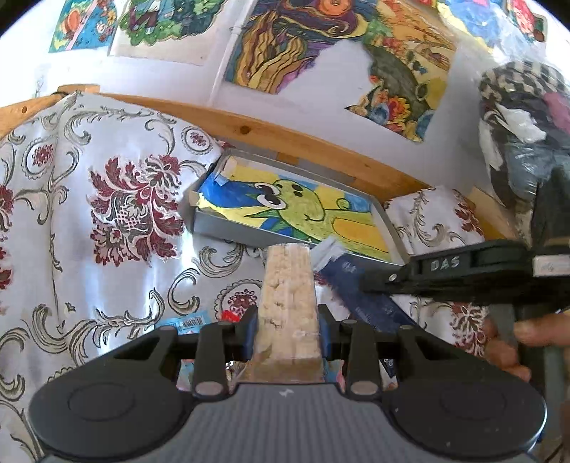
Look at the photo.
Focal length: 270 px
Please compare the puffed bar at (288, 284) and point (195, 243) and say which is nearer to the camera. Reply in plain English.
Between the puffed bar at (288, 284) and point (195, 243), the one closer to the camera is the puffed bar at (288, 284).
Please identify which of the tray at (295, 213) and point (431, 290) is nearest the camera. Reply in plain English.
Weighing the tray at (295, 213) against point (431, 290) for camera distance, the nearer is point (431, 290).
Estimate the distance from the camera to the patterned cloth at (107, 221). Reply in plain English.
The estimated depth of the patterned cloth at (107, 221) from the camera is 27.5 cm.
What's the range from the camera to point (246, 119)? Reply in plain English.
The distance from the camera to point (246, 119) comes out to 50.2 cm.
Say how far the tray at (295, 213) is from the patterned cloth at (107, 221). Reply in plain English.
The Euclidean distance from the tray at (295, 213) to the patterned cloth at (107, 221) measures 31.7 cm.
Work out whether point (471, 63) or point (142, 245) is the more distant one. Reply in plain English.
Of point (471, 63) and point (142, 245), the camera is farther from point (471, 63).
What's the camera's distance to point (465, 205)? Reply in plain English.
The camera is separated from point (465, 205) by 50.4 cm.
